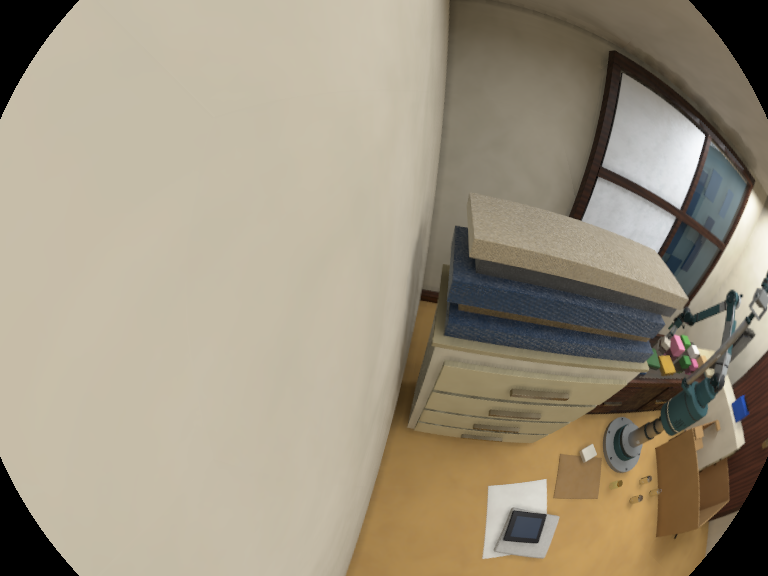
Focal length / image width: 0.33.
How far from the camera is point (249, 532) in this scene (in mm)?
68

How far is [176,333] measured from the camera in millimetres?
45

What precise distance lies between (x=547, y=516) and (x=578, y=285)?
176.4 cm

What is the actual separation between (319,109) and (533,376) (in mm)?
1043

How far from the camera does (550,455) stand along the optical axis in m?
1.370

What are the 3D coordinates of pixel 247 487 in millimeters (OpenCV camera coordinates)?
(-58, 85, 73)

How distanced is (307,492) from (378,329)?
22.4 cm

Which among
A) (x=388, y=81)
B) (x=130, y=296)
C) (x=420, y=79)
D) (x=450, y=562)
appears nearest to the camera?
(x=130, y=296)

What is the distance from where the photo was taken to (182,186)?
4.0 cm

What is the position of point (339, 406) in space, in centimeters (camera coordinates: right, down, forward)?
(-3.9, 10.4, 20.4)

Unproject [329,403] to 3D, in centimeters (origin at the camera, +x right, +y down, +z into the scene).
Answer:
(-4.1, 8.7, 17.4)

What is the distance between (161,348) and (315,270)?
0.274 feet

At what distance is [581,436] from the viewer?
1.422 meters

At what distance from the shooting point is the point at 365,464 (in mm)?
514

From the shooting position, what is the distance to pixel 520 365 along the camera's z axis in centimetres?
82.5

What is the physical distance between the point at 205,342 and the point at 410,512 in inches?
73.29

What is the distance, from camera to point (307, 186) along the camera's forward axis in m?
0.095

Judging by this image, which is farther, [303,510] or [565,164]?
[565,164]

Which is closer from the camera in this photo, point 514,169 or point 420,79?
point 420,79

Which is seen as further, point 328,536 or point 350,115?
point 328,536

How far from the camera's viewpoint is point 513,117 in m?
1.272

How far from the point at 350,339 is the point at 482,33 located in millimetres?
1905

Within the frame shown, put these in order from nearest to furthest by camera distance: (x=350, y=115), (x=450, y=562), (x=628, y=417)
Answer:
(x=350, y=115) < (x=450, y=562) < (x=628, y=417)
